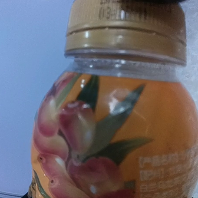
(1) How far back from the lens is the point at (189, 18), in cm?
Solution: about 39.9 cm
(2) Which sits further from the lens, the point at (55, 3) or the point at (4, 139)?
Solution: the point at (55, 3)
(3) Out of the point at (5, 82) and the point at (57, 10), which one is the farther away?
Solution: the point at (57, 10)
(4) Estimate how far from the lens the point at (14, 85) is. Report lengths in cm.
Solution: about 50.8 cm
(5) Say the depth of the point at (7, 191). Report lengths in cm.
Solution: about 47.4 cm
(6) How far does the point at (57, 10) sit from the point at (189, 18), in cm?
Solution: about 52.6 cm
